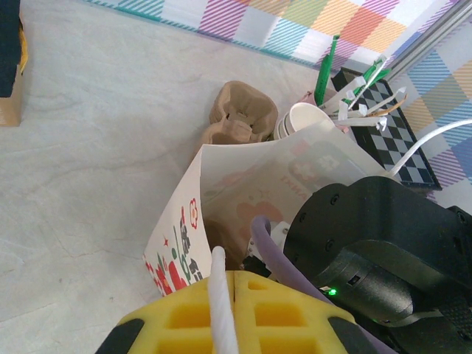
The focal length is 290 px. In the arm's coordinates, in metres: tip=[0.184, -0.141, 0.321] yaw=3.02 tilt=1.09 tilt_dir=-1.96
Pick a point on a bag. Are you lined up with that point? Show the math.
Bag: pixel (315, 160)
Going straight down, the gripper lands at: (114, 341)
Gap right in the image ≈ 0.112 m
Gap up in the image ≈ 0.128 m
Image right, in the arm's axes = (cos(yaw), sin(yaw)) = (cos(3.02), sin(3.02)) = (-0.993, 0.121)
Image up, in the arm's axes = (-sin(yaw), cos(yaw)) = (-0.121, -0.993)
Move = gap right × image right + gap up × image up = 0.112 × (-0.993, 0.121) + 0.128 × (-0.121, -0.993) = (-0.127, -0.114) m
New position = tip + move = (0.184, -0.141) + (-0.127, -0.114) = (0.057, -0.255) m
Distance to move = √((-0.127)² + (-0.114)²) = 0.171 m
Lined up (within 0.02 m)? 0.171 ≥ 0.02, so no
